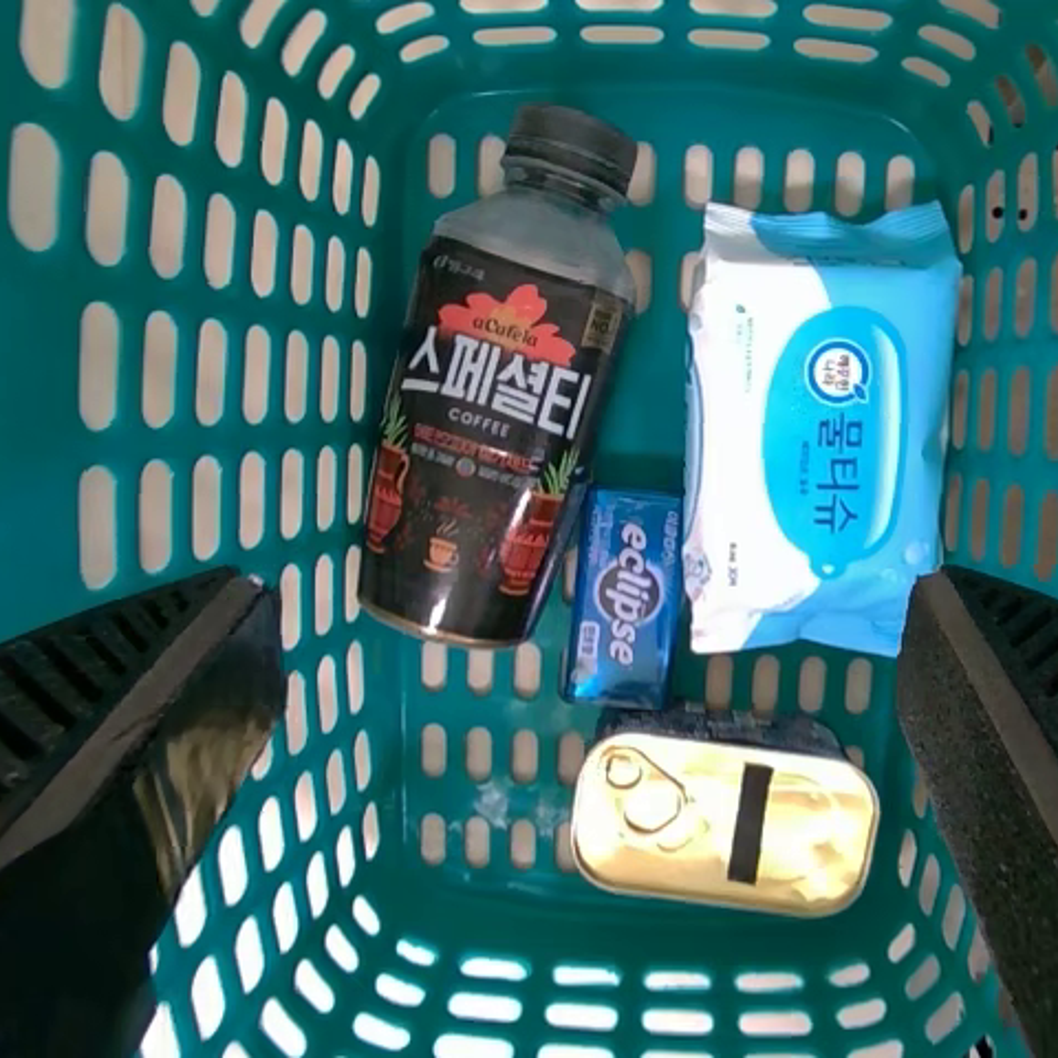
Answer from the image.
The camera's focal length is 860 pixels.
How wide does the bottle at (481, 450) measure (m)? My estimate is 0.060 m.
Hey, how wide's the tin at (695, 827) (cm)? Around 6.2 cm, I'd say.
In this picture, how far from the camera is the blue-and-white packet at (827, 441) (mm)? The camera is 266 mm from the blue-and-white packet at (827, 441).
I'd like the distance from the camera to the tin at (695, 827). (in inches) 11.2 in or so.
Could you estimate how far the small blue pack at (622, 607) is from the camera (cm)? 30.1 cm or so.
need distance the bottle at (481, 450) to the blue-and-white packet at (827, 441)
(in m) Around 0.105 m, point to point.
